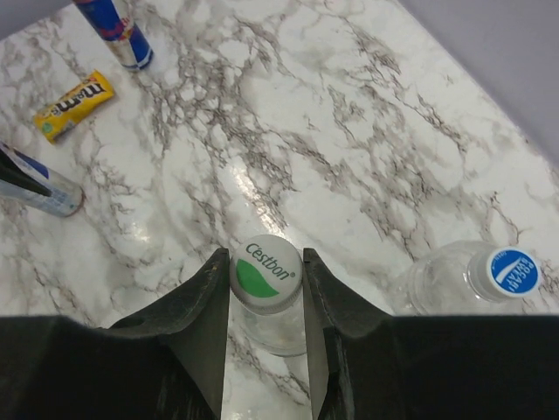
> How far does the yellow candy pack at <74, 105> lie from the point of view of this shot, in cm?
49.4
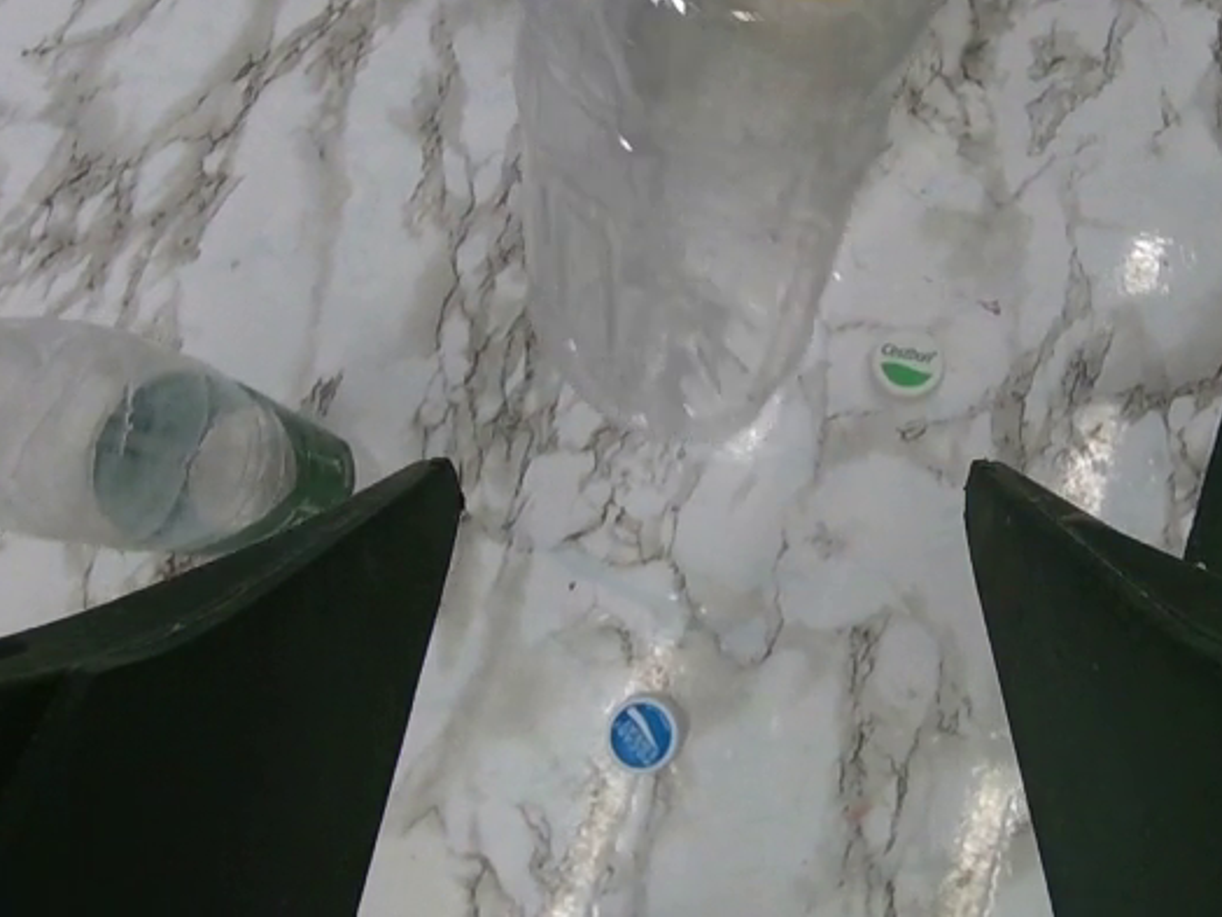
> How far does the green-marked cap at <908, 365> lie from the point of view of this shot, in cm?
40.6
